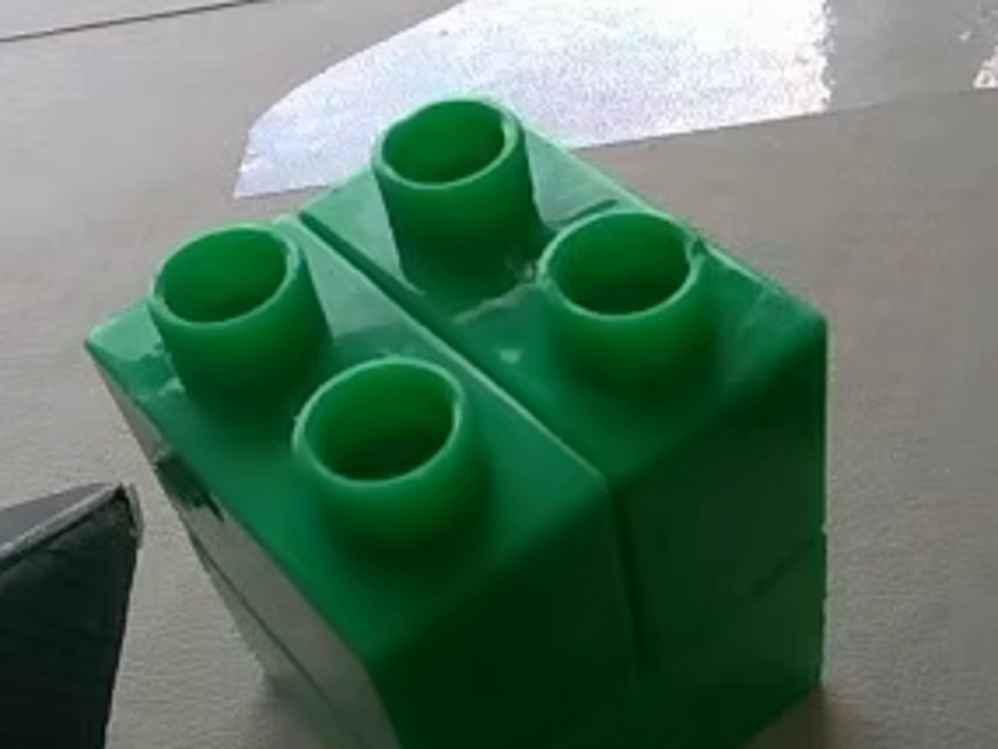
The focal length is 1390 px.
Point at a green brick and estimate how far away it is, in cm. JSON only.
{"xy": [684, 369], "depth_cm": 7.9}
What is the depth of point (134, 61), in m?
0.197
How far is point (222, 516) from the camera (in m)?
0.081
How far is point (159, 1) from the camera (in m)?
0.209
